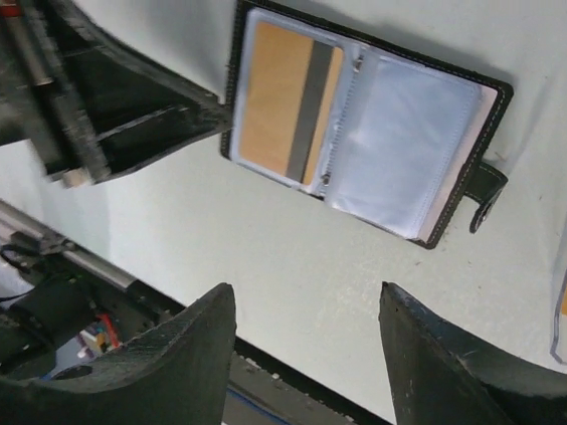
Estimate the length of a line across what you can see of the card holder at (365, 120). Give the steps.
Real size ≈ 17.1 cm
Edge pixels: (228, 82), (506, 179)
Size in the image = sqrt((506 - 228)^2 + (179 - 82)^2) = 294 px
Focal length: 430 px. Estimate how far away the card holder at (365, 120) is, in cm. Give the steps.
Depth = focal length * real size / size in the image = 430 * 17.1 / 294 = 25.0 cm
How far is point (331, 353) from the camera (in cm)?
35.7
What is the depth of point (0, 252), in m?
0.440
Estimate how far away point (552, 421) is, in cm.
4.7
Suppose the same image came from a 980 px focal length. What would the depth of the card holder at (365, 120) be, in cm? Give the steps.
Depth = focal length * real size / size in the image = 980 * 17.1 / 294 = 57.0 cm
